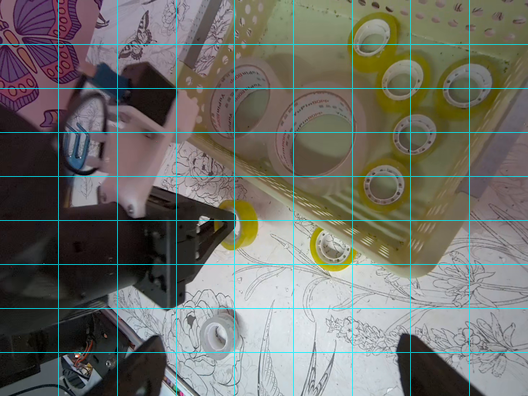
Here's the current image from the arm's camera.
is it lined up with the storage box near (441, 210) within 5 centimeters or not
no
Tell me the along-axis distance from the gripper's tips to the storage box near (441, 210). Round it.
Approximately 9 centimeters.
